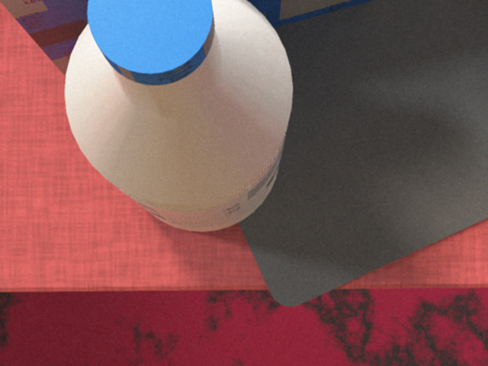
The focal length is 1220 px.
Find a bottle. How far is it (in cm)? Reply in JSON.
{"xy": [181, 105], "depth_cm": 34.2}
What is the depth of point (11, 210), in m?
0.591
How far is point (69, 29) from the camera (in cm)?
48.8
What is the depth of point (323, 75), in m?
0.594
